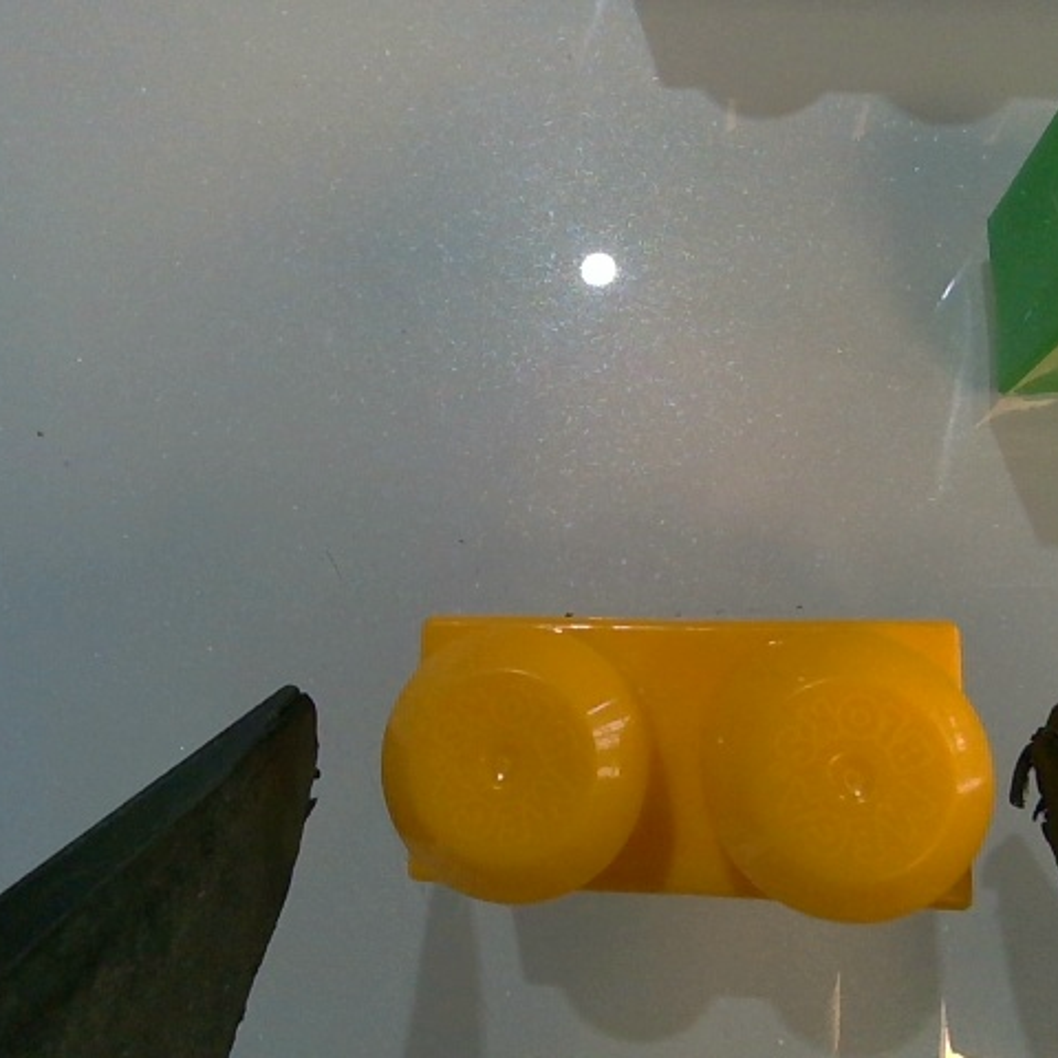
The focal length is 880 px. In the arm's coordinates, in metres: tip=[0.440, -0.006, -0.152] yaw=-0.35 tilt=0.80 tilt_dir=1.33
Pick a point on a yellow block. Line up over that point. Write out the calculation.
Yellow block: pixel (792, 761)
Where the gripper would land: (667, 725)
Error right in the picture: about 0.011 m
Error up in the picture: about -0.004 m
Picture right, in the arm's axes = (cos(yaw), sin(yaw)) = (cos(-0.35), sin(-0.35)) = (0.939, -0.343)
Picture up, in the arm's axes = (-sin(yaw), cos(yaw)) = (0.343, 0.939)
Move = error right * picture right + error up * picture up = 0.011 * (0.939, -0.343) + (-0.004) * (0.343, 0.939) = (0.009, -0.008) m
Target = tip + move = (0.440, -0.006) + (0.009, -0.008) = (0.449, -0.014) m
Length of the move = sqrt(0.009^2 + (-0.008)^2) = 0.012 m
Already lined up (within 0.02 m)? 0.012 < 0.02, so yes
